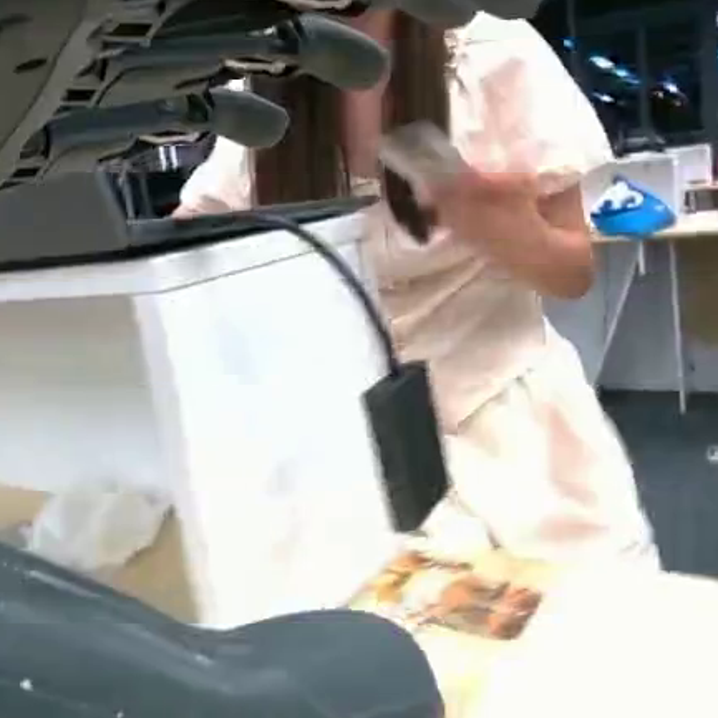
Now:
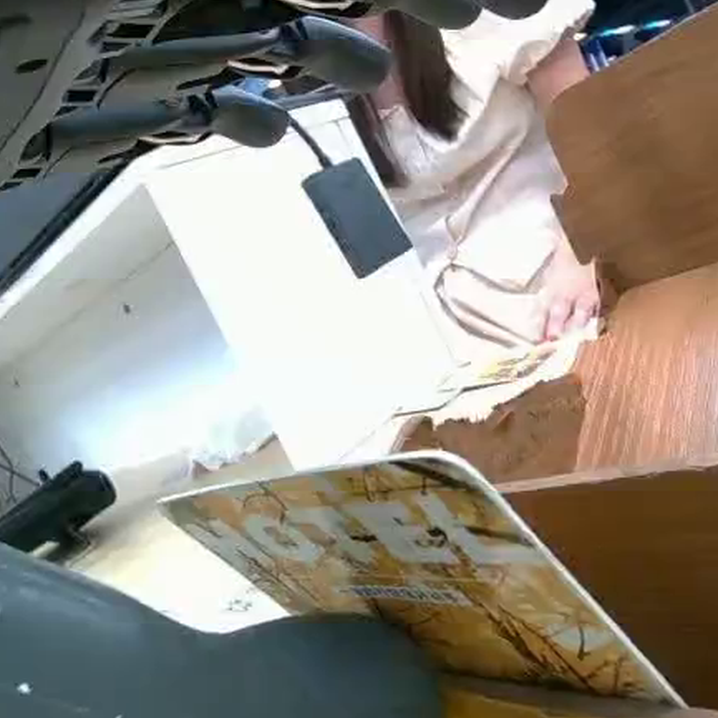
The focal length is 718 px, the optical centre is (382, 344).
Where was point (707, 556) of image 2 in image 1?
out of view
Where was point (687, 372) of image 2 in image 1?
out of view
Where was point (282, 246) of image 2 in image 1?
[264, 395]
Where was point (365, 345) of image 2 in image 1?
[318, 521]
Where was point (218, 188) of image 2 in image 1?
[213, 313]
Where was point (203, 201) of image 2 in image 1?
[192, 331]
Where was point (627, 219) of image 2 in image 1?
out of view
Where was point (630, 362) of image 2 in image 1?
out of view
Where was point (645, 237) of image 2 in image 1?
out of view
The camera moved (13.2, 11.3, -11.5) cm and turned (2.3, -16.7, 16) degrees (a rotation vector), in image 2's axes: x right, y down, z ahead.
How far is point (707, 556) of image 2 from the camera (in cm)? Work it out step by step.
Match in image 1: out of view, so can't triangulate
Depth by eye ~ 9.2 cm
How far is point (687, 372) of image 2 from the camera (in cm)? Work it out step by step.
Match in image 1: out of view, so can't triangulate
Depth by eye ~ 17.0 cm
